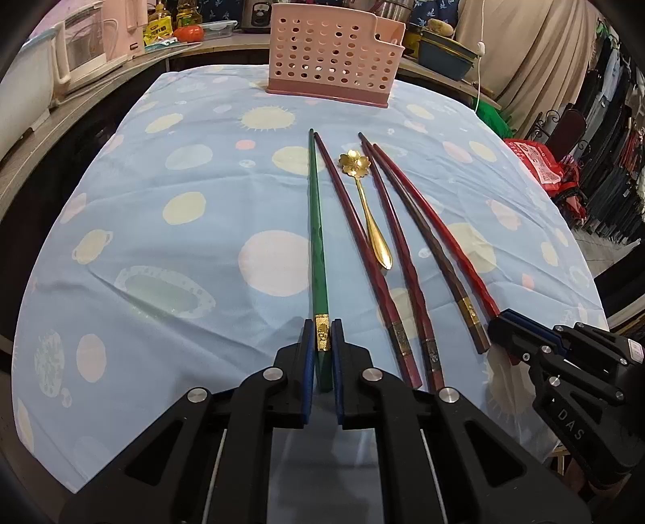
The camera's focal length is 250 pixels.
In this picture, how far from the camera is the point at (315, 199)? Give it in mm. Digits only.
177

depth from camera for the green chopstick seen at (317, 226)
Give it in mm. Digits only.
163

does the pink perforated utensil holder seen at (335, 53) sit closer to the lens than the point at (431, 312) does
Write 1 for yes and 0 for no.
0

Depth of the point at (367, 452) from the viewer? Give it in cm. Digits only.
9.5

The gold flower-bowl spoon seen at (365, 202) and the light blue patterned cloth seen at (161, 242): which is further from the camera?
gold flower-bowl spoon

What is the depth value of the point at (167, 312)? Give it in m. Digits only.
0.118

